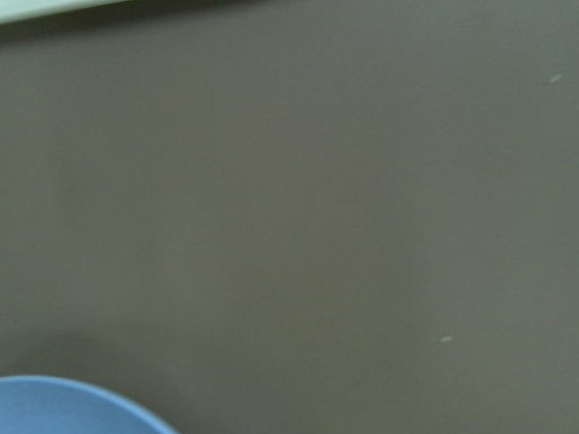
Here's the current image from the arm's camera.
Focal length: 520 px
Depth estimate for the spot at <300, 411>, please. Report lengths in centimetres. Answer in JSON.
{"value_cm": 26.3}
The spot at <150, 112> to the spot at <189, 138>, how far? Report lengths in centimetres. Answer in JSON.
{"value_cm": 2.5}
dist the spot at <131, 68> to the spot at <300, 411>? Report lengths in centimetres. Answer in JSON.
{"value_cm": 19.8}
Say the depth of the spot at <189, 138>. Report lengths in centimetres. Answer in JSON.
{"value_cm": 26.9}
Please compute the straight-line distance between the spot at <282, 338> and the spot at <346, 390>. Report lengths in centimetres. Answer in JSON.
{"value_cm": 4.0}
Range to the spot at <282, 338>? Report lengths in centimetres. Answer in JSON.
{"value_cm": 26.3}
